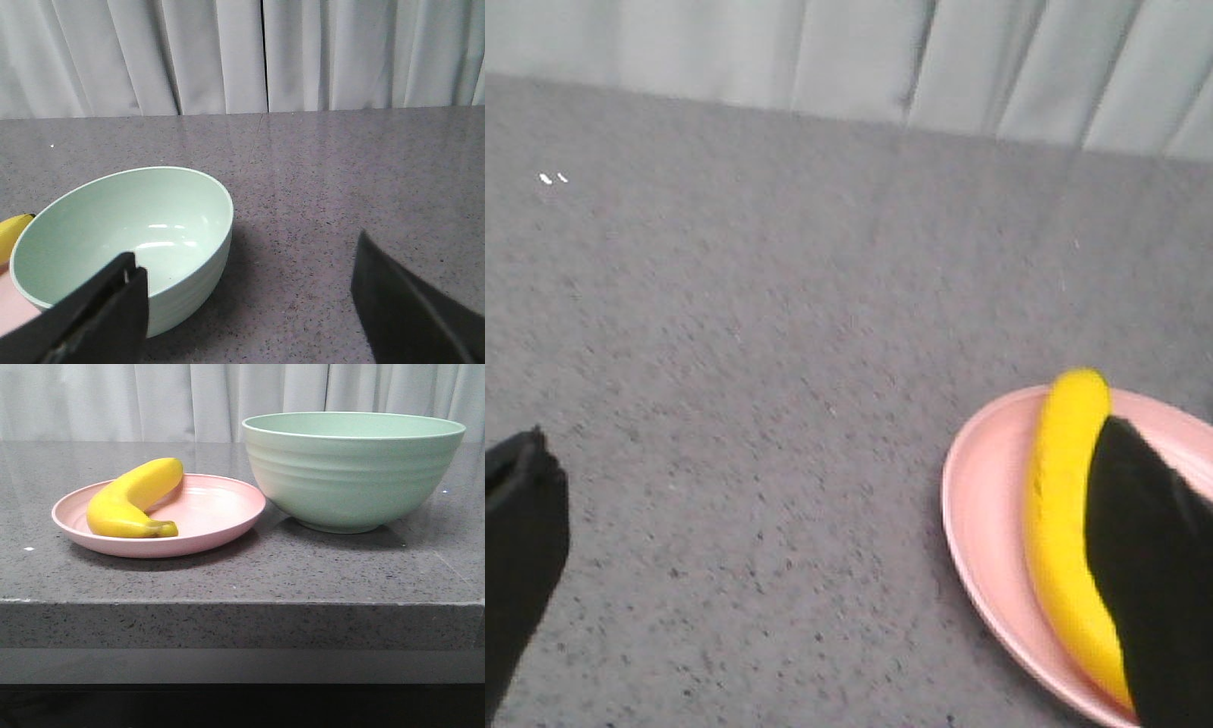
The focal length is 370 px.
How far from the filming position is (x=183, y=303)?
298mm

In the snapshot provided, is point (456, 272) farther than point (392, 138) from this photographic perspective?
No

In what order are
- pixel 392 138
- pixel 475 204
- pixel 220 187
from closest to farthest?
1. pixel 220 187
2. pixel 475 204
3. pixel 392 138

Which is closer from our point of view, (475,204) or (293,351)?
(293,351)

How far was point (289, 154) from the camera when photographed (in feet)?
2.052

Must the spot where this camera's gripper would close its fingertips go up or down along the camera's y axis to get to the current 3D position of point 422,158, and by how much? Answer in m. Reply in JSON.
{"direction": "up", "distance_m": 0.055}

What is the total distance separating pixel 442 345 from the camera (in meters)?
0.067

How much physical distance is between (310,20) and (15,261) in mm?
593

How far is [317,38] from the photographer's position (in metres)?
0.693

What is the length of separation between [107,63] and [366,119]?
21.11 inches

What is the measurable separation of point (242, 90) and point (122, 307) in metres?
0.704

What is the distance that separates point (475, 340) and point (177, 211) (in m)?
0.391

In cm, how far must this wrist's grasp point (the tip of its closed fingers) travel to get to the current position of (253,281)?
29.5

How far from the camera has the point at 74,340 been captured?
0.238 ft

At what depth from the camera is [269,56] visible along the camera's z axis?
723mm

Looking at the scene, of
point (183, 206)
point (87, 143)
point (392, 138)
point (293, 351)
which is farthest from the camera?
point (87, 143)

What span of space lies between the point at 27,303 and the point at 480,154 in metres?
0.633

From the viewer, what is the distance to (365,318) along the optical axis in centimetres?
10.6

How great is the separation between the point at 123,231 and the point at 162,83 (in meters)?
0.433

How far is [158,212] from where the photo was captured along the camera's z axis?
443 millimetres

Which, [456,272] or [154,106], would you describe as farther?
[154,106]

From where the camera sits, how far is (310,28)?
0.685 metres

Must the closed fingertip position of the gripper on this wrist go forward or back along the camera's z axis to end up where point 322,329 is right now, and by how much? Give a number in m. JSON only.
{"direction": "forward", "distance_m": 0.226}

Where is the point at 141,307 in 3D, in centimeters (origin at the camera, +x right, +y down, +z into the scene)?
(-2.9, 3.9, 11.0)

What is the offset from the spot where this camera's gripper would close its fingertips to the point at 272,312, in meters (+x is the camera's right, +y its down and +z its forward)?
(0.028, 0.103, 0.247)

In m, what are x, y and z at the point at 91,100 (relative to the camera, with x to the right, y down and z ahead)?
(-0.330, -0.163, 0.834)

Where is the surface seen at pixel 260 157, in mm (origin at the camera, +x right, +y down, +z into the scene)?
(35, -27, 627)
